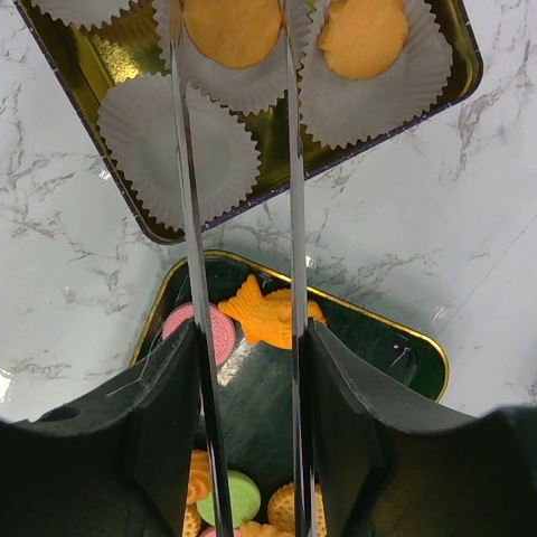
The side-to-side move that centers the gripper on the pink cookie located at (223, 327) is 1.8 centimeters left.
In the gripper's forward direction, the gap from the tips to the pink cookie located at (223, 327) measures 6.4 centimeters.
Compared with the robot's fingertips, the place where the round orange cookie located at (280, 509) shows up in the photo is lower.
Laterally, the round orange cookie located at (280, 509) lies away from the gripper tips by 1.7 centimeters right.
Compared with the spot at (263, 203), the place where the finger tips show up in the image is lower.
